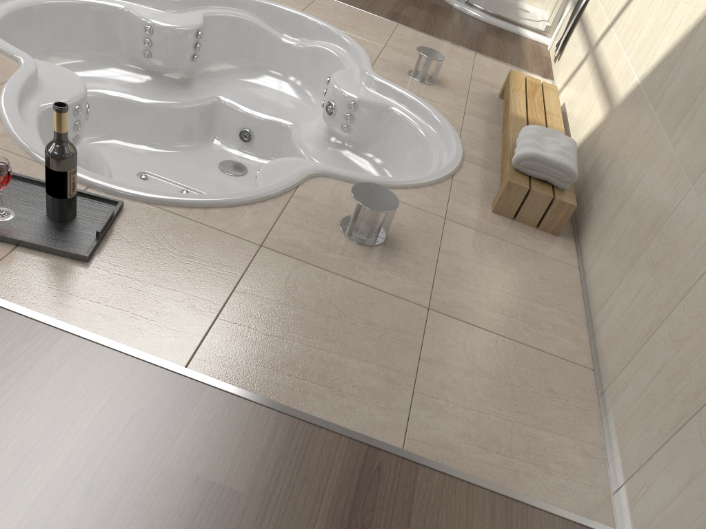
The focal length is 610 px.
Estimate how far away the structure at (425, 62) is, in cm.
306.3
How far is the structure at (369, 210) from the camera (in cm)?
186.5
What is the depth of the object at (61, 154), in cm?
146.8
